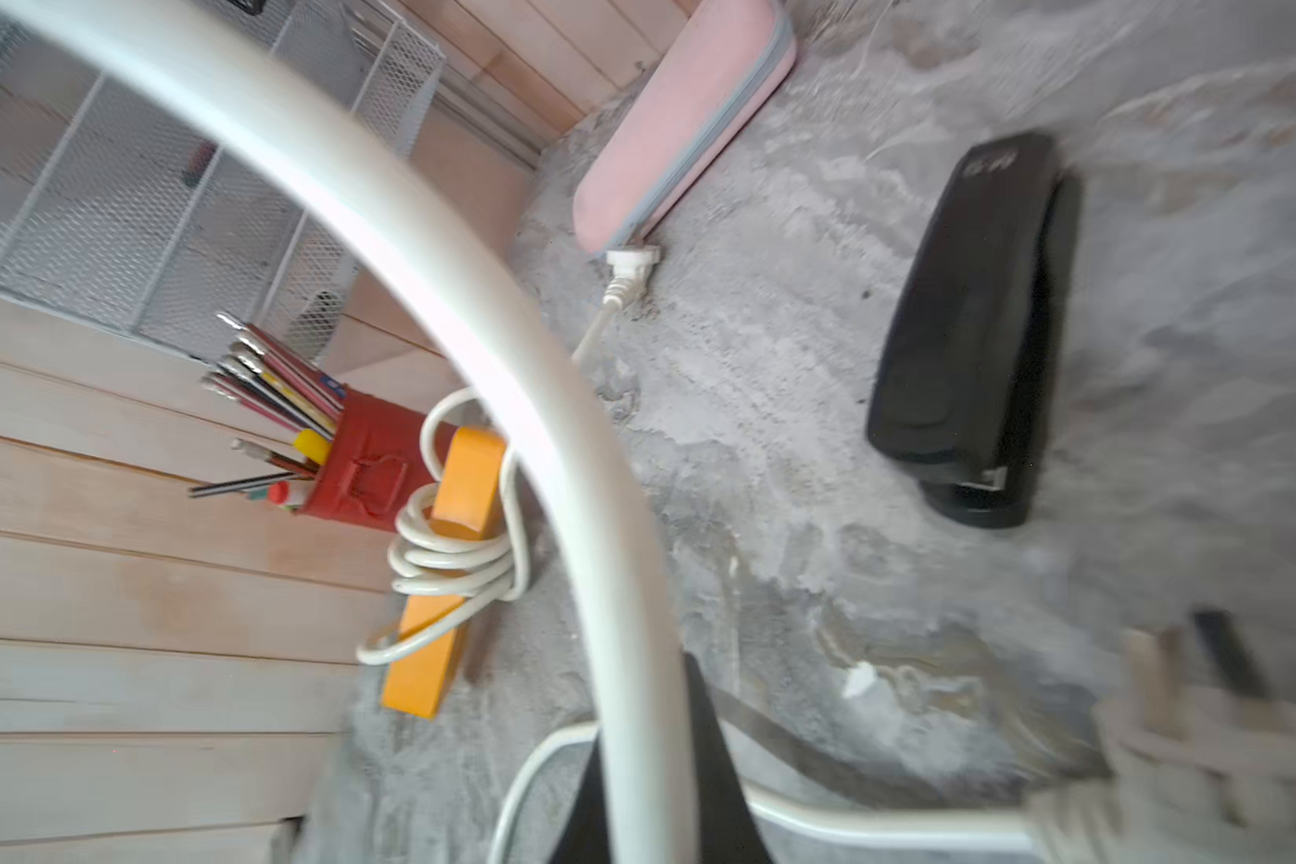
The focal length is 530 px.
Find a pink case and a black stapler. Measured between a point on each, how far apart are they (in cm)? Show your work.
Pink case: pixel (681, 108), depth ≈ 30.8 cm
Black stapler: pixel (974, 328), depth ≈ 13.9 cm
Offset in the image plane ≈ 15.4 cm
Depth offset = 30.8 - 13.9 = 16.9 cm
Straight-line distance = √(offset in the image plane² + depth offset²) = √(15.4² + 16.9²) = 22.9 cm
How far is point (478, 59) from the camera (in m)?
0.566
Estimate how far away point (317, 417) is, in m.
0.372
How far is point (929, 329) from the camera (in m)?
0.145
